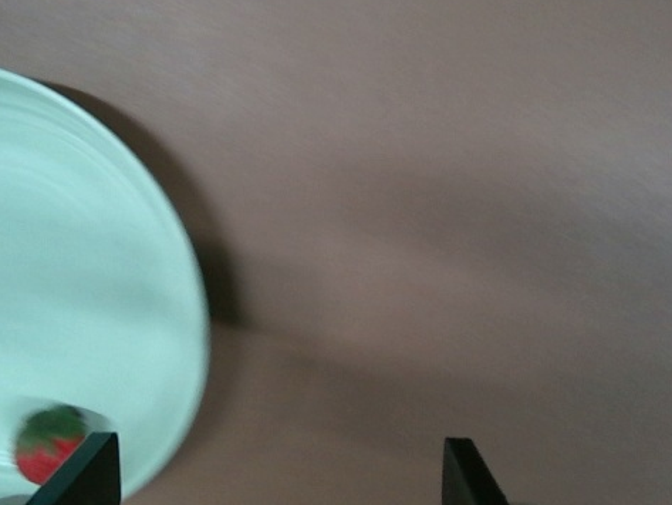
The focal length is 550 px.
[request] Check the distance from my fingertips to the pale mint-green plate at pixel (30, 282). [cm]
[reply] It's 14.6 centimeters.
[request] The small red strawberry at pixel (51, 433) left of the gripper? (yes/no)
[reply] Yes
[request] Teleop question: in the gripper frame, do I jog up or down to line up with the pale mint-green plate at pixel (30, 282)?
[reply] It's up.
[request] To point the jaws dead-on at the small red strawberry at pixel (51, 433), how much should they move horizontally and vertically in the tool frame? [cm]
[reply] The gripper should go 10.6 centimeters left and 2.0 centimeters down.
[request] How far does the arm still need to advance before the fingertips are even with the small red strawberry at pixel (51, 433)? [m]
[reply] Around 0.074 meters to go.
